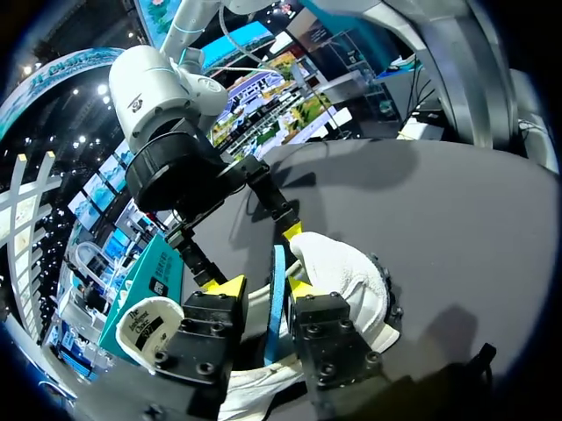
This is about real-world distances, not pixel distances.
The distance of the spot at pixel x=160, y=278 from the spot at pixel x=303, y=191 is about 0.44 m.
The distance of the spot at pixel x=126, y=206 from the spot at pixel x=335, y=333 is about 6.13 m.
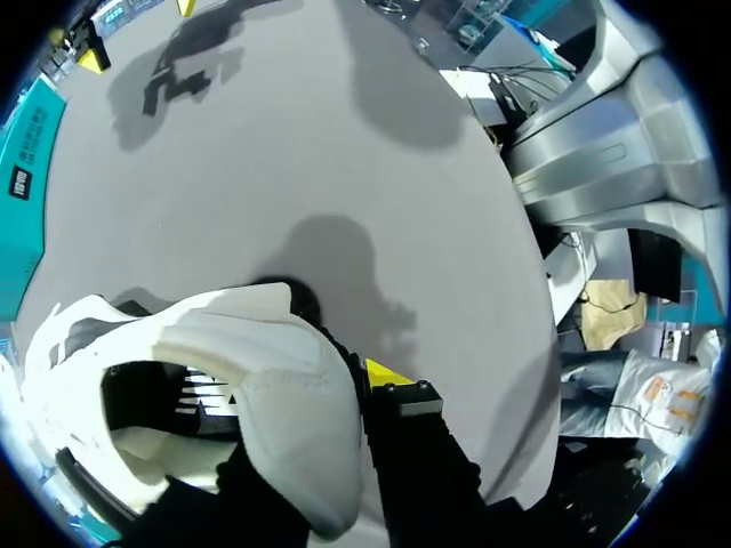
The distance of the spot at pixel x=183, y=274 from the spot at pixel x=199, y=246 is about 0.03 m.
The distance of the spot at pixel x=327, y=87 from the spot at pixel x=175, y=200 is about 0.18 m.
